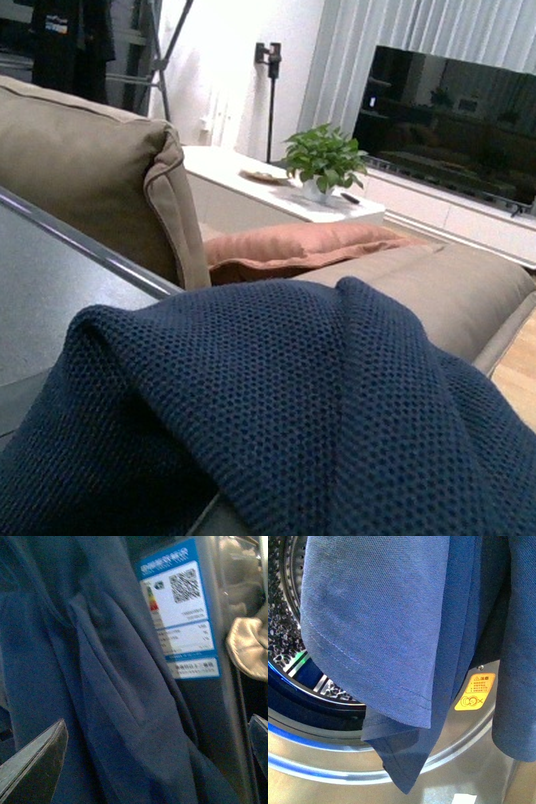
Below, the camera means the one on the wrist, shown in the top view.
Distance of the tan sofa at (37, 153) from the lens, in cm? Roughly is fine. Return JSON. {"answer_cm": 67}
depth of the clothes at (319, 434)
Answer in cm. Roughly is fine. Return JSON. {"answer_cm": 6}
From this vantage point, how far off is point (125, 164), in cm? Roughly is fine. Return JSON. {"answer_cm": 62}
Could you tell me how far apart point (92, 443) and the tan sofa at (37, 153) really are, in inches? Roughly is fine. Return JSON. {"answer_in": 27}
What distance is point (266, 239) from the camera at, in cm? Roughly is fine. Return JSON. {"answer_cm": 116}
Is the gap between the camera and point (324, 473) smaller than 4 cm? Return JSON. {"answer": false}
